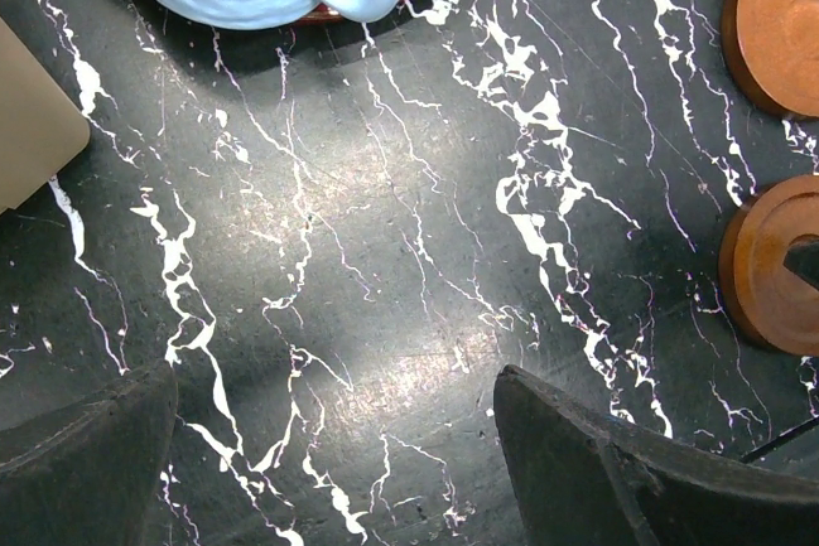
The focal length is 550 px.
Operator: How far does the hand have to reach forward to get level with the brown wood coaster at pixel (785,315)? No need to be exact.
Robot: 0.12 metres.
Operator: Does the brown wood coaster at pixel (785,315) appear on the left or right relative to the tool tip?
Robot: Right.
